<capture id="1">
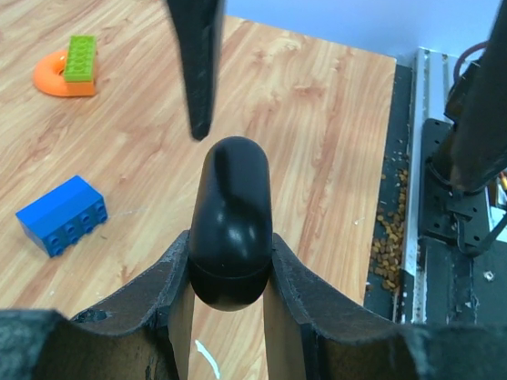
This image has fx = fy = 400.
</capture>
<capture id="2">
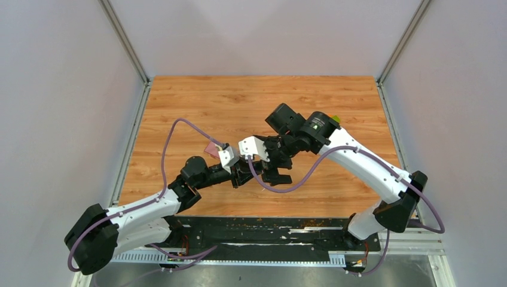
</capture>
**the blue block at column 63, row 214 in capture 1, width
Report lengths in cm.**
Approx. 6.7 centimetres

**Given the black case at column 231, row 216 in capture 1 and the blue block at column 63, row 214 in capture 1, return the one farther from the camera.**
The blue block

